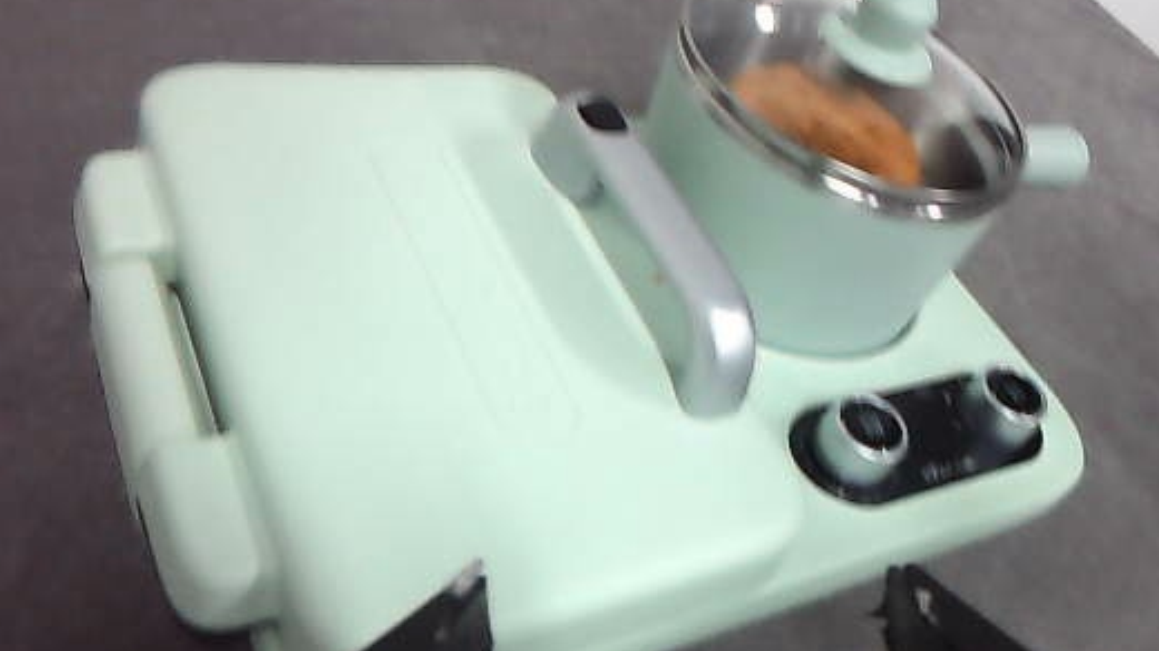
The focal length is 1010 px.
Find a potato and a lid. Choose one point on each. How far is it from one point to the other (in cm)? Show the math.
Potato: pixel (825, 121), depth ≈ 41.1 cm
Lid: pixel (890, 36), depth ≈ 39.6 cm
Gap in the image plane ≈ 3.7 cm
Depth gap = 41.1 - 39.6 = 1.5 cm
Straight-line distance = √(gap in the image plane² + depth gap²) = √(3.7² + 1.5²) = 4.0 cm
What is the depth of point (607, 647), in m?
0.314
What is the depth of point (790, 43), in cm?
46.4
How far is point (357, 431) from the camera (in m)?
0.295
